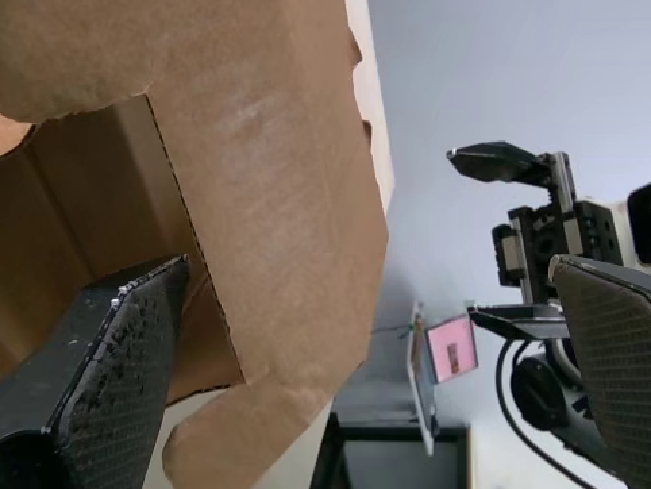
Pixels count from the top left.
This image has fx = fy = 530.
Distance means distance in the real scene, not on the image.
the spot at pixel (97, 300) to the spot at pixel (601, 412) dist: 79 millimetres
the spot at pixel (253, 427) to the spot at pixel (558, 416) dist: 351 millimetres
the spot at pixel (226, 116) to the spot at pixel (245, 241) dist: 23 millimetres
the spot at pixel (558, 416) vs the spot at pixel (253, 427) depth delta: 283 millimetres
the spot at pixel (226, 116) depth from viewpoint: 87 millimetres
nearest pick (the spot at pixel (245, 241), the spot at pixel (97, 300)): The spot at pixel (97, 300)
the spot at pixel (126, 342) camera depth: 71 millimetres
